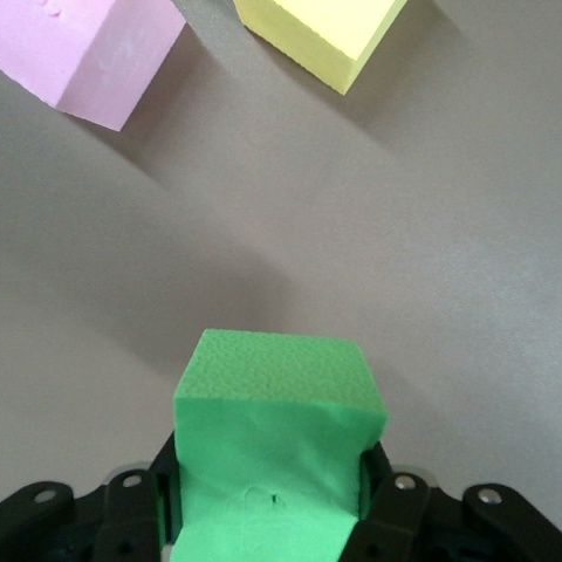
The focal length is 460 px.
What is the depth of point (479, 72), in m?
0.219
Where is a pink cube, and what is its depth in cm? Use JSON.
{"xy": [88, 55], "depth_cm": 16.9}
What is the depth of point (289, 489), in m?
0.129
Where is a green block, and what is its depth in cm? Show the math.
Pixel: (281, 412)
Endpoints: (177, 445), (364, 449)
Size in the image = √((364 - 177)² + (449 - 445)²) = 187 px
Physical size ≈ 5.2 cm
Distance = focal length · physical size / size in the image = 460 · 5.2 / 187 = 12.8 cm
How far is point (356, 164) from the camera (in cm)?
22.8
